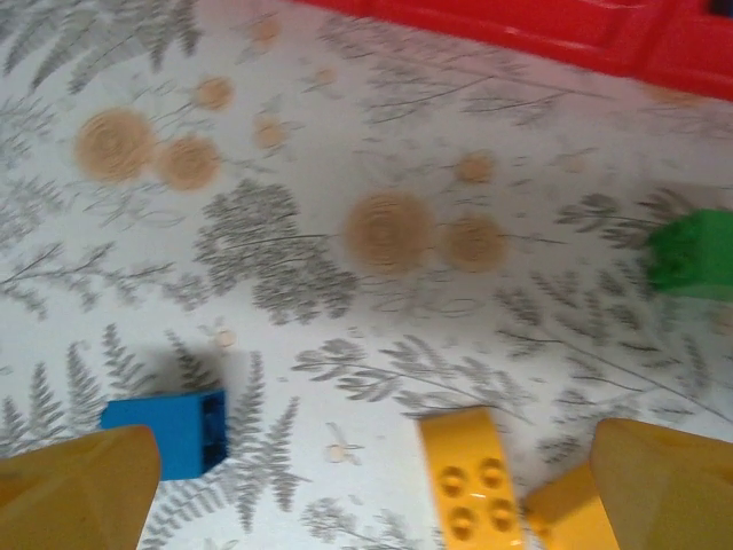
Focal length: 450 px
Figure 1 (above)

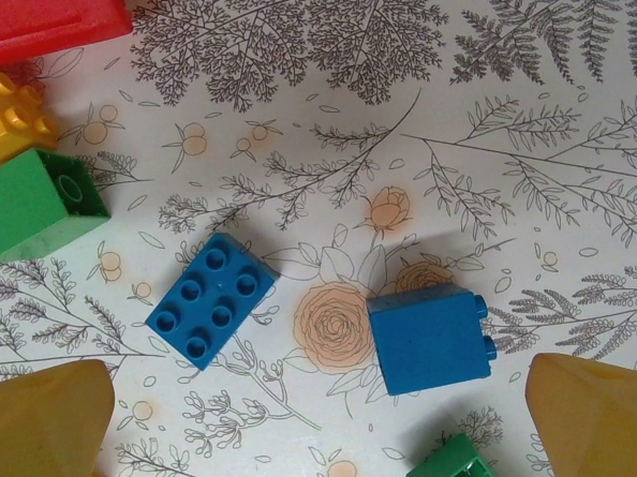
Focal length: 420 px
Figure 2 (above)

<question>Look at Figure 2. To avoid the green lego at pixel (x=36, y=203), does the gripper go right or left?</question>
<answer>Right</answer>
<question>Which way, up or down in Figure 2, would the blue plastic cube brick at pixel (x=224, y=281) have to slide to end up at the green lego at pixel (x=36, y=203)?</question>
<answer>Up</answer>
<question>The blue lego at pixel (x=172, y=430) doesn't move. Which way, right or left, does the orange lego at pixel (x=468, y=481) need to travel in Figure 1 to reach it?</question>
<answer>Left</answer>
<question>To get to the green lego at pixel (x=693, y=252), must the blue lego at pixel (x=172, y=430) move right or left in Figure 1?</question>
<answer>Right</answer>
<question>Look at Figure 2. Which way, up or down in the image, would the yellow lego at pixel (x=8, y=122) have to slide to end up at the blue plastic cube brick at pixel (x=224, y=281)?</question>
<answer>Down</answer>
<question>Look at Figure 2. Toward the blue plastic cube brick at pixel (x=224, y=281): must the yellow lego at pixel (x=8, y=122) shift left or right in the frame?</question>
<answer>Right</answer>
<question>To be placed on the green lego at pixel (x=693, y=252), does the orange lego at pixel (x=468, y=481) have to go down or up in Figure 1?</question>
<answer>Up</answer>
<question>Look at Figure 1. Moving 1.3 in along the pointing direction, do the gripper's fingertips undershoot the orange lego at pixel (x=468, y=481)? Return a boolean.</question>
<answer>True</answer>
